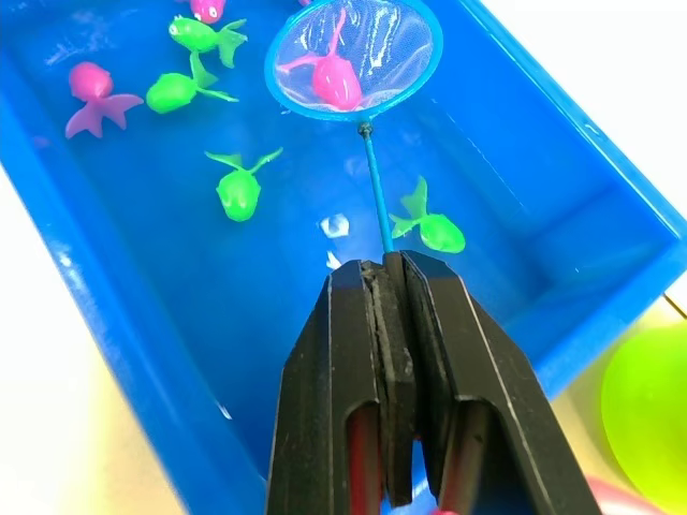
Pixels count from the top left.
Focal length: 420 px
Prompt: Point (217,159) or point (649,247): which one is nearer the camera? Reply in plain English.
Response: Point (649,247) is nearer.

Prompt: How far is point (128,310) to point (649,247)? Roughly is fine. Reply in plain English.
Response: Somewhere around 186 mm.

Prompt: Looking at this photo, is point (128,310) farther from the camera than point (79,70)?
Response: no

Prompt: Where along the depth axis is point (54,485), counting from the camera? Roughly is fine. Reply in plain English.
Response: Its depth is about 154 mm.

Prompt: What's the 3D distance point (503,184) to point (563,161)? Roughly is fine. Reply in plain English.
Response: Around 37 mm, point to point.

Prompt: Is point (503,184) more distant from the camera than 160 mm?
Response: yes

